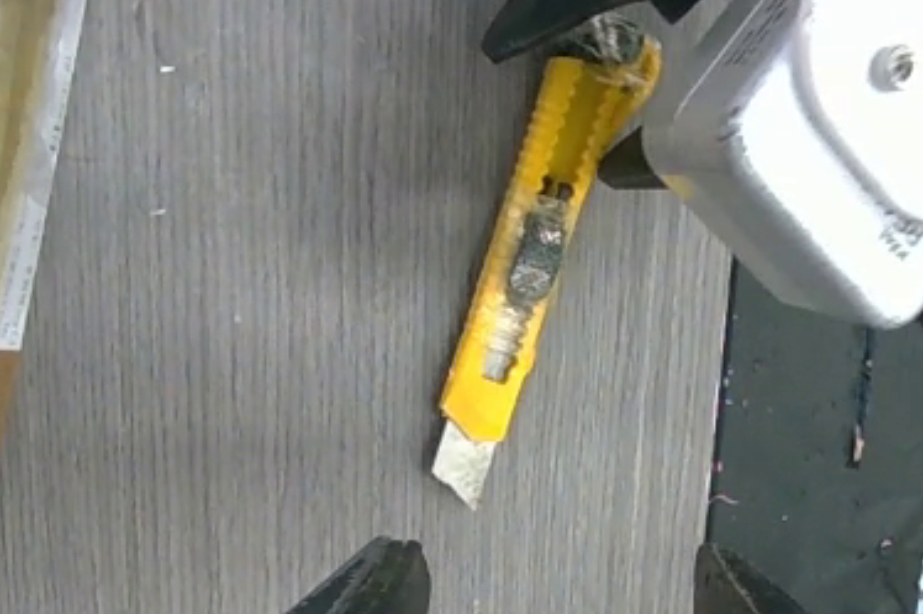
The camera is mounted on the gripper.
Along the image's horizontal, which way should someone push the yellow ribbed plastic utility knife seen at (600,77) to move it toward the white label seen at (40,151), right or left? left
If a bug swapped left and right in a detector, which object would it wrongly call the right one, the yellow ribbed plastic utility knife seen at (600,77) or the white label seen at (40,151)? the white label
